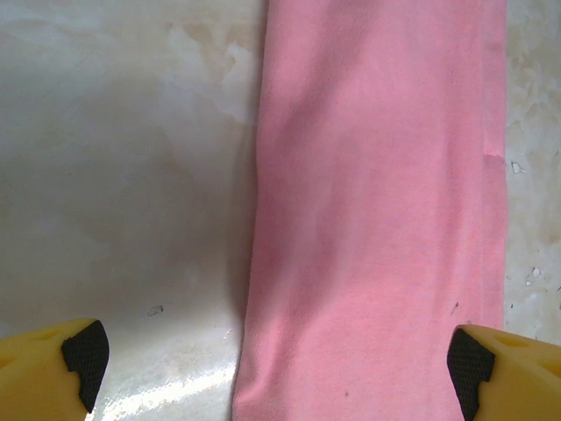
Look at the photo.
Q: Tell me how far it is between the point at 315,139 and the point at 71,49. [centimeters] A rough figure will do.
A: 9 centimeters
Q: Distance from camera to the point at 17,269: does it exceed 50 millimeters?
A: Yes
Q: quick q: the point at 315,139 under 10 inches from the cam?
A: Yes
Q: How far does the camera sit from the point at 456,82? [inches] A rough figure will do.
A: 8 inches
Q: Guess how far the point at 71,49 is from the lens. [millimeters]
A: 109 millimeters
